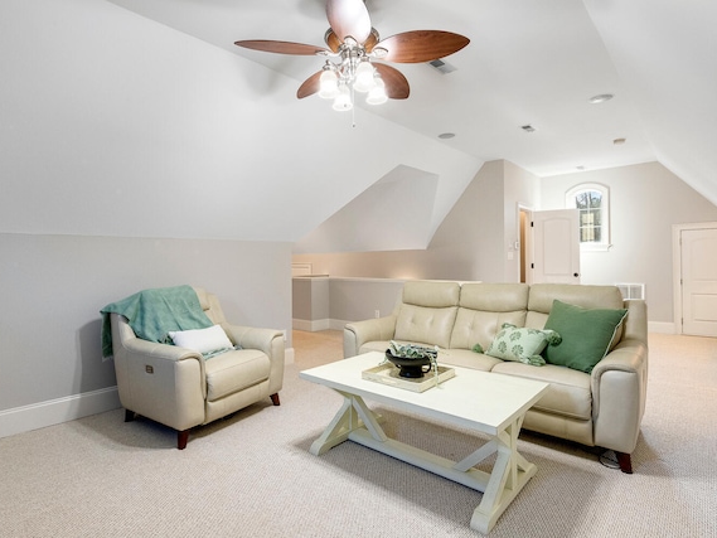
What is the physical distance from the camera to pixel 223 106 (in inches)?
116

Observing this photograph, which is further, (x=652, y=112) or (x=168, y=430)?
(x=652, y=112)

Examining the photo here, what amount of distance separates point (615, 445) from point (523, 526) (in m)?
0.82

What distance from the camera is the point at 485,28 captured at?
249 centimetres

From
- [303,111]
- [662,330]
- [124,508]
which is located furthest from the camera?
[662,330]

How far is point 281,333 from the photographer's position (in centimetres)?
326

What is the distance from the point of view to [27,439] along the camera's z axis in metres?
2.64

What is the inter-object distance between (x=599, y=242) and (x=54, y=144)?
719 centimetres

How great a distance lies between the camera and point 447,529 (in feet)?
5.87

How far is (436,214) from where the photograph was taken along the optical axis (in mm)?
6026

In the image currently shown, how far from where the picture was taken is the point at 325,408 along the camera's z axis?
126 inches

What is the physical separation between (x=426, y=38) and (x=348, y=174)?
2465mm

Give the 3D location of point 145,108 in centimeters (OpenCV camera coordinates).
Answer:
(-142, -106, 265)

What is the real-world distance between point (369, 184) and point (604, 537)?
12.3 ft

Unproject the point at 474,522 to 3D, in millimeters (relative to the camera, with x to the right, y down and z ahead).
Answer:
(503, 1104, 1792)

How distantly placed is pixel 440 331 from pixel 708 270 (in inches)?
193

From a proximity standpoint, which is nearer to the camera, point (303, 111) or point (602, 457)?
point (602, 457)

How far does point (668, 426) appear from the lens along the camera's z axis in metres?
2.90

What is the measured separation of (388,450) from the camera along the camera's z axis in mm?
2403

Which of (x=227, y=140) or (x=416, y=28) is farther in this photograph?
(x=227, y=140)

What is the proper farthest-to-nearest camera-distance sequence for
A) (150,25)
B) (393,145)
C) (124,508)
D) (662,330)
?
(662,330) → (393,145) → (150,25) → (124,508)

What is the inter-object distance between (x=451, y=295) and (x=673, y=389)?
2083mm

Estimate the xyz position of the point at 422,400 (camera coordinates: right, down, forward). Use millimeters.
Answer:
(307, 631, 1971)
